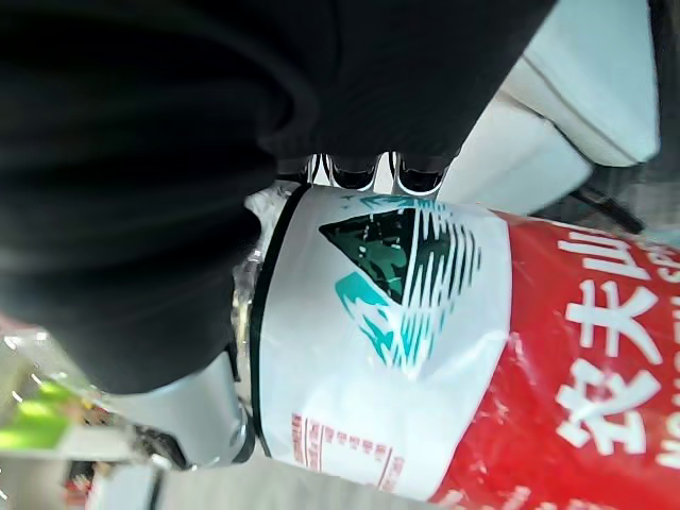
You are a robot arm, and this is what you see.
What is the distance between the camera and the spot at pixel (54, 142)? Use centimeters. 3.6 centimeters
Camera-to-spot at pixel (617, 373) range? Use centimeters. 7.2 centimeters
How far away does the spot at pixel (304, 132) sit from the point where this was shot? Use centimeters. 6.2 centimeters
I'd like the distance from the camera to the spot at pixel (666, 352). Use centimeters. 7.3 centimeters
